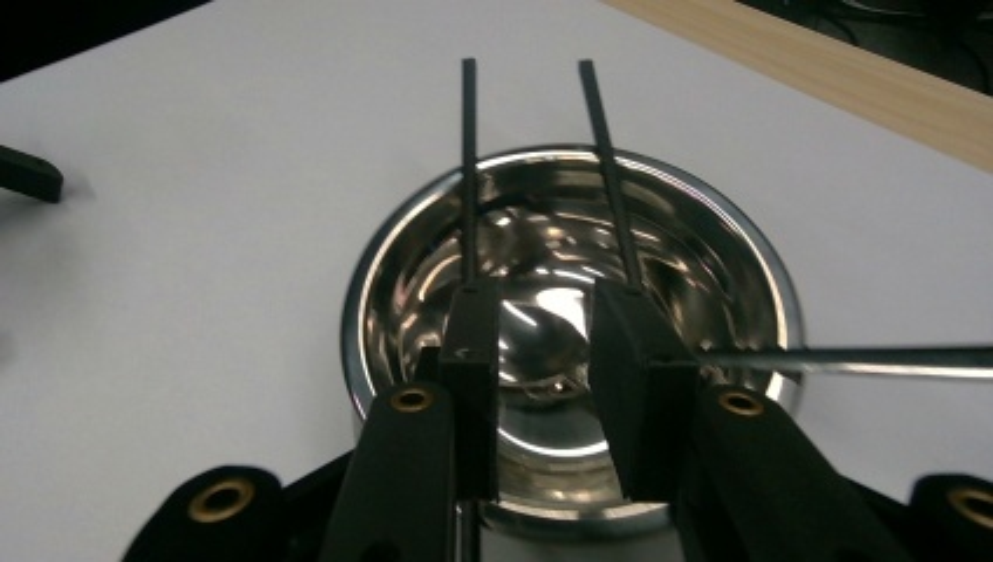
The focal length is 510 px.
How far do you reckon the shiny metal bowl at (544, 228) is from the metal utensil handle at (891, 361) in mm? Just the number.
117
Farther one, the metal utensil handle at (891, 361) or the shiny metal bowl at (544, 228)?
shiny metal bowl
